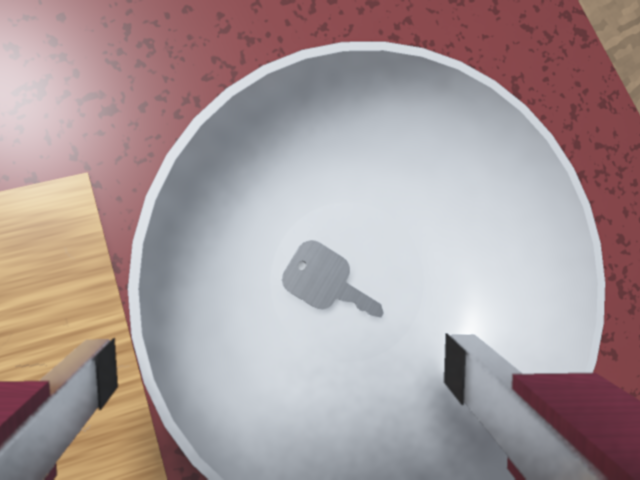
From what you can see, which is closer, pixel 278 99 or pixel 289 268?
pixel 278 99

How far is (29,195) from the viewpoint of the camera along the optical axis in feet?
0.584

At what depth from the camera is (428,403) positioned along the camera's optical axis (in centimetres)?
20.3

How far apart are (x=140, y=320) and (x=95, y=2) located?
13.5 cm

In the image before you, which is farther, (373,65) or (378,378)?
(378,378)

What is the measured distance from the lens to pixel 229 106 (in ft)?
0.522

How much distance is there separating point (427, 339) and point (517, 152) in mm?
85

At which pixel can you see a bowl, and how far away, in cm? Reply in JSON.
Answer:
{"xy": [412, 238], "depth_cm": 21.4}

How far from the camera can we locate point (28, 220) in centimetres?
17.7

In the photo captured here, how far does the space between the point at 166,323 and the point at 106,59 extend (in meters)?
0.112

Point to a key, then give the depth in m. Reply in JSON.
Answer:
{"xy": [324, 279], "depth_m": 0.200}

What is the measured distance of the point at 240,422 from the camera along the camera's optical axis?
174 mm

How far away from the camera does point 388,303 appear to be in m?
0.210

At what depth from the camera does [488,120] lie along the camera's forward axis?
19.1cm

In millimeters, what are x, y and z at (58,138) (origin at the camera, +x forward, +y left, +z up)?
(182, 105, 41)

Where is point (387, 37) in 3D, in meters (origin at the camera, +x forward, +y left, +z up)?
(0.220, -0.030, 0.092)

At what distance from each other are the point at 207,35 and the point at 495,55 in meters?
0.135

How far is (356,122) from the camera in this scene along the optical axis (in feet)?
0.645
